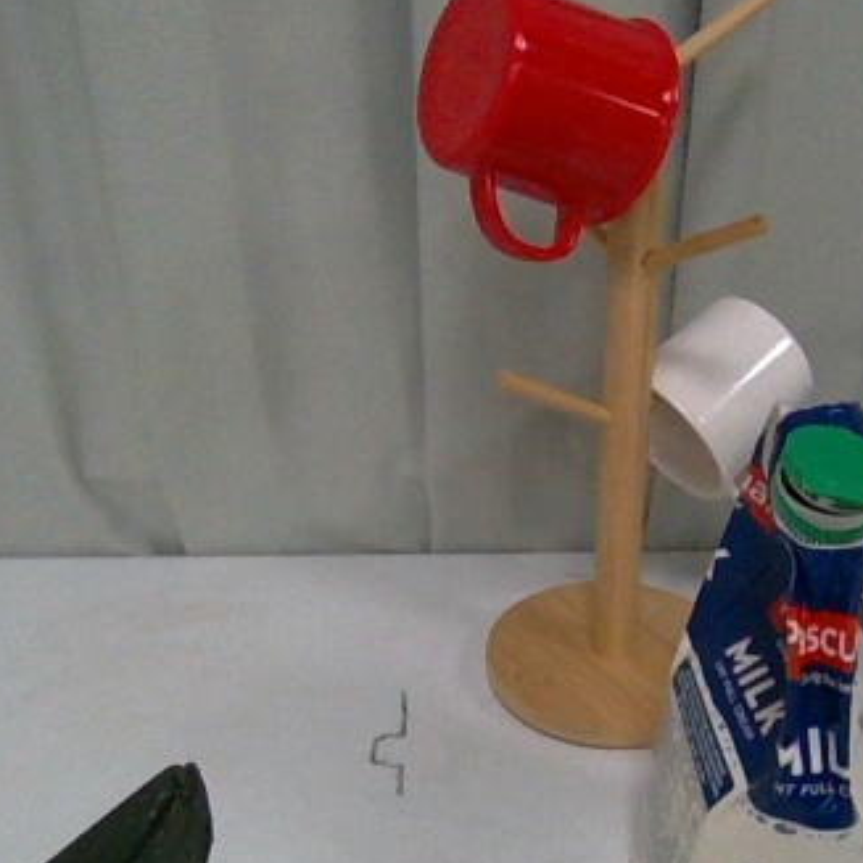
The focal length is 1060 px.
The estimated width of the cup at pixel (550, 96) is 8.7cm.
The cup at pixel (550, 96) sits 34.0cm from the camera.
Comparing the green cap at pixel (835, 479) and the wooden mug tree at pixel (584, 650), the smaller distance from the camera belongs to the green cap.
The direct distance between the green cap at pixel (835, 479) and the cup at pixel (550, 96) works out to 16.5cm.
